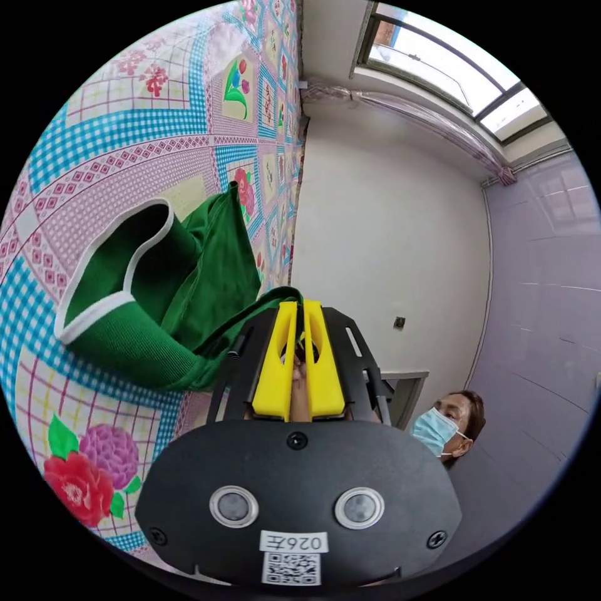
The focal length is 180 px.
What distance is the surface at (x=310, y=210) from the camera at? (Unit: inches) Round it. 53 in
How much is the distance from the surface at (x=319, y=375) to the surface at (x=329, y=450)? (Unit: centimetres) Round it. 3 cm
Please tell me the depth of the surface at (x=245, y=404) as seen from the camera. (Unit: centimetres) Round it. 6 cm
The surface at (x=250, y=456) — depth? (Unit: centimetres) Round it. 4 cm
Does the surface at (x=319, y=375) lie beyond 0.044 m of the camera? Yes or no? Yes
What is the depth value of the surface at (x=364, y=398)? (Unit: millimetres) 65 mm
